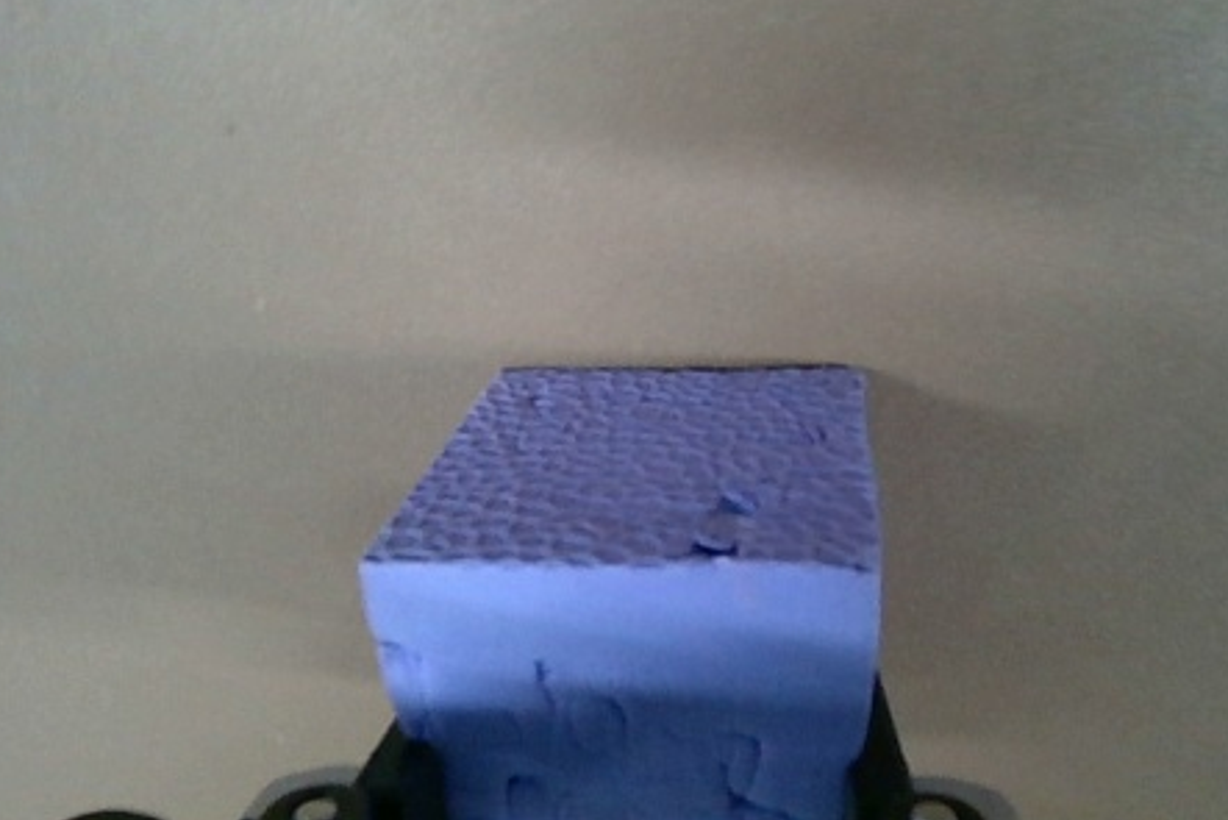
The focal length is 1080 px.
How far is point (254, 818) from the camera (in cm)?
11.7
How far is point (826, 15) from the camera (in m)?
0.158
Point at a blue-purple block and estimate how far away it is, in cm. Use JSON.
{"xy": [620, 590], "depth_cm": 12.2}
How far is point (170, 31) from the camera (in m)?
0.162
